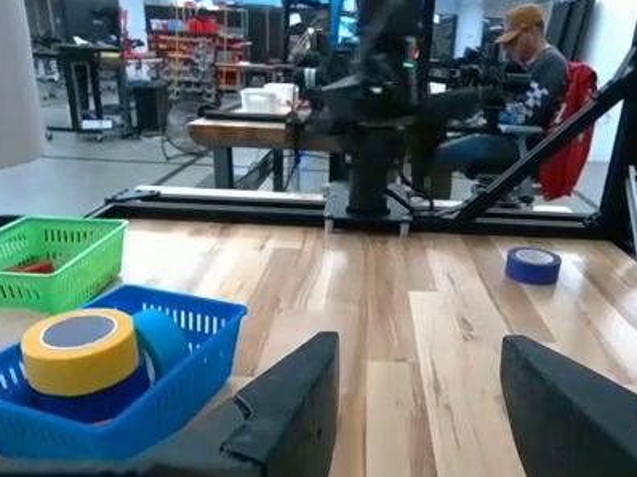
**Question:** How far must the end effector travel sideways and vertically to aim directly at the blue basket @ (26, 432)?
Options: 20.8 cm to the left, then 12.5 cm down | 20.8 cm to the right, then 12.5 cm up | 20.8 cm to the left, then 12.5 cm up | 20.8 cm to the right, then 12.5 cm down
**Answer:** 20.8 cm to the left, then 12.5 cm down

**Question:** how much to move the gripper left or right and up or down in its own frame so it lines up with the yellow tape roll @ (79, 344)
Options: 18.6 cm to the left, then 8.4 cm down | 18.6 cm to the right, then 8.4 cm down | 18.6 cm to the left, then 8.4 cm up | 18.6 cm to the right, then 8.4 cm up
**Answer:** 18.6 cm to the left, then 8.4 cm down

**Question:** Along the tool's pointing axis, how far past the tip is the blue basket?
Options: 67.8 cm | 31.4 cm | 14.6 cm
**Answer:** 14.6 cm

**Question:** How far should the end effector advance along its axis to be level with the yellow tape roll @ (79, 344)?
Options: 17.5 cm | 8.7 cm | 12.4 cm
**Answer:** 17.5 cm

